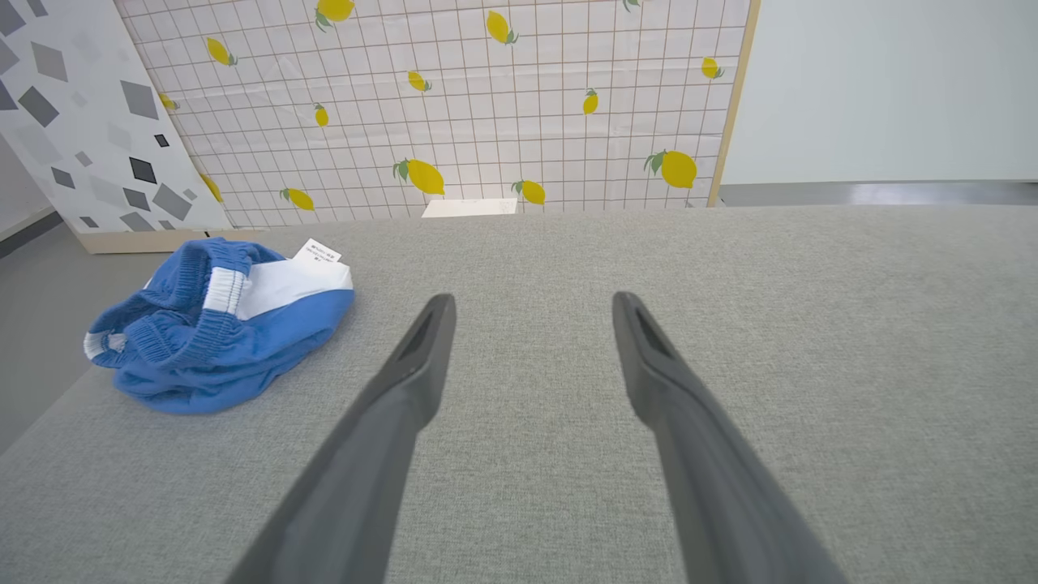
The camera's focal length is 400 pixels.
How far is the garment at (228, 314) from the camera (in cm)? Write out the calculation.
Physical span ≈ 13.7 cm
Endpoints: (133, 396), (293, 259)
Span in the image = √((293 − 133)² + (396 − 259)²) = 211 px
Depth = focal length × physical span ÷ span in the image = 400 × 13.7 ÷ 211 = 26.0 cm
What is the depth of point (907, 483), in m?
0.186
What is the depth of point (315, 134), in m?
0.913
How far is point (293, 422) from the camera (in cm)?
24.7
